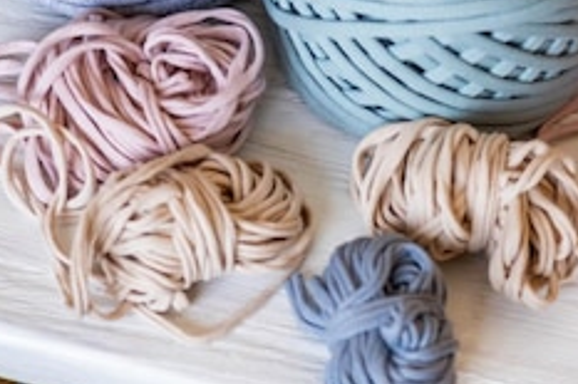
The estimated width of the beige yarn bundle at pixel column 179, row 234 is 10 cm.
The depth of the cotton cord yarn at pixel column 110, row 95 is 104 cm.
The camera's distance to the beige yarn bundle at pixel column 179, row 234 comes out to 102 cm.
